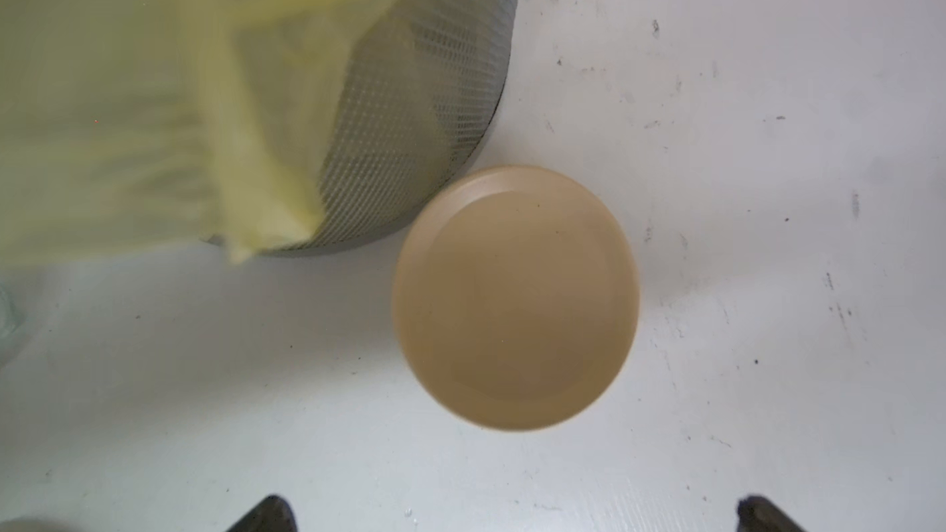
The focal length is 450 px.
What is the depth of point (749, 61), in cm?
25.4
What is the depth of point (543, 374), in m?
0.145
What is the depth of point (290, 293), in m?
0.212
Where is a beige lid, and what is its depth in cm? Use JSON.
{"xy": [516, 281], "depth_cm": 14.8}
